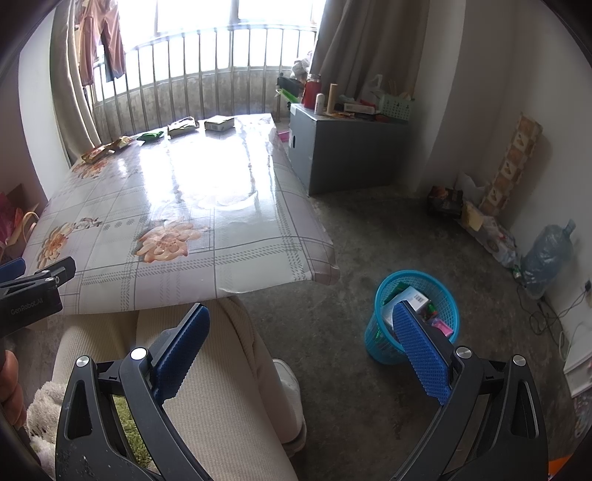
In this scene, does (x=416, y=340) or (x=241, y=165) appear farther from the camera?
(x=241, y=165)

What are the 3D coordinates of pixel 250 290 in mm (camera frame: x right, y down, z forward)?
(-50, 45, 213)

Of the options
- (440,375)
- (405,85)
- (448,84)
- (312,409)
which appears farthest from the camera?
(405,85)

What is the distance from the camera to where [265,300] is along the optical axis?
0.72 meters

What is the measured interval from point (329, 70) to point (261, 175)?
1.00 metres

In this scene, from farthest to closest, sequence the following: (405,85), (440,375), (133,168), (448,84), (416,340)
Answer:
(405,85) → (448,84) → (133,168) → (416,340) → (440,375)

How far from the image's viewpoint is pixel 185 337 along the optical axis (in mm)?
84

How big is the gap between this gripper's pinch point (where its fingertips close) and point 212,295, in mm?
118

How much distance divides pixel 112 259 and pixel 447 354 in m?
0.34

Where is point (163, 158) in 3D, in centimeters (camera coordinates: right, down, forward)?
(-30.5, -18.7, 40.8)

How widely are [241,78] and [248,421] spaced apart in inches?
89.46

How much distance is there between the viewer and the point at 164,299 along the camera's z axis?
199 mm

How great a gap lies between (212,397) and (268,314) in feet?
1.71

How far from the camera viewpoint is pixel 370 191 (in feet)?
3.99

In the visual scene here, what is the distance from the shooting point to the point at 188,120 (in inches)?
21.15

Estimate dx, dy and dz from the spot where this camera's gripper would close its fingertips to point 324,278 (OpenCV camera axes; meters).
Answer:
(0.024, 0.002, 0.118)

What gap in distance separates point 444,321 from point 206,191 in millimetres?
652

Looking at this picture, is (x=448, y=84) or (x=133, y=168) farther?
(x=448, y=84)

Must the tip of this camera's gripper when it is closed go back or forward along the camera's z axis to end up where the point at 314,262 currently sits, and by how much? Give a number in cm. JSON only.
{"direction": "forward", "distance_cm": 11.9}

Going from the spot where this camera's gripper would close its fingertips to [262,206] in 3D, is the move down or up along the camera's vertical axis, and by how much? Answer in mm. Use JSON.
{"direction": "up", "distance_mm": 86}

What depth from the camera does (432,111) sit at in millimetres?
920

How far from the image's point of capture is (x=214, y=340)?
0.725 ft

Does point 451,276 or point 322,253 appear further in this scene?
point 451,276

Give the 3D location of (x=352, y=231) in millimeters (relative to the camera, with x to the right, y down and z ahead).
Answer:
(217, -53, 974)

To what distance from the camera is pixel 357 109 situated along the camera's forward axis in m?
0.97

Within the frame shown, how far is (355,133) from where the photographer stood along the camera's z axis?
0.95 metres

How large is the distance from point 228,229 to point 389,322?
431mm
